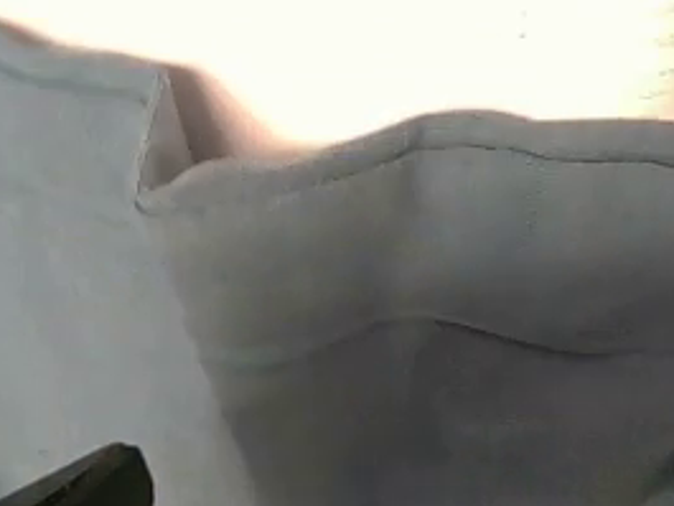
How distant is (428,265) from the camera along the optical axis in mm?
153

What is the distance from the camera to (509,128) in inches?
5.64

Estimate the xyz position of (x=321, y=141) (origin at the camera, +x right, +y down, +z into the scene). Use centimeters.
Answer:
(-0.2, -1.7, 15.6)

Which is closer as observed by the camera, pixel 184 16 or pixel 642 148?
pixel 642 148

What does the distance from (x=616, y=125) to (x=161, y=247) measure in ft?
0.26

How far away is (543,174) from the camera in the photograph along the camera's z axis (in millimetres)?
142

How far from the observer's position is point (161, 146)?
16.6 cm

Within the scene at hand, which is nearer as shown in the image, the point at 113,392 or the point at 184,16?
the point at 184,16

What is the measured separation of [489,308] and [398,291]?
0.049ft

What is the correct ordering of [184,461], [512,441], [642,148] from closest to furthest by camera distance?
1. [642,148]
2. [512,441]
3. [184,461]

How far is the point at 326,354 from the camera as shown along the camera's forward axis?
0.17 meters

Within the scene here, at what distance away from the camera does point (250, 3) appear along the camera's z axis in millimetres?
154

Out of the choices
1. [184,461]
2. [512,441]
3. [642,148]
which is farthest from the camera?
[184,461]

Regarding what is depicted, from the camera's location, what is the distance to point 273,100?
0.515 feet

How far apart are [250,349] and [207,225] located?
0.02 meters

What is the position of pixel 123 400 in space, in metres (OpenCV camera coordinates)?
(-0.039, 0.027, 0.185)

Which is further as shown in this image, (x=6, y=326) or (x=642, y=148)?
(x=6, y=326)

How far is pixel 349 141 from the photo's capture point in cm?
15.3

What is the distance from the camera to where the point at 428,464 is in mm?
166

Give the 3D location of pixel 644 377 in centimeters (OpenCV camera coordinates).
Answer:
(4.7, 1.9, 14.7)

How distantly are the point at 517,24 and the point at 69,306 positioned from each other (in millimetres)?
96

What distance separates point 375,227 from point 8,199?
0.07 meters

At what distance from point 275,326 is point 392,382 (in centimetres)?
2.2
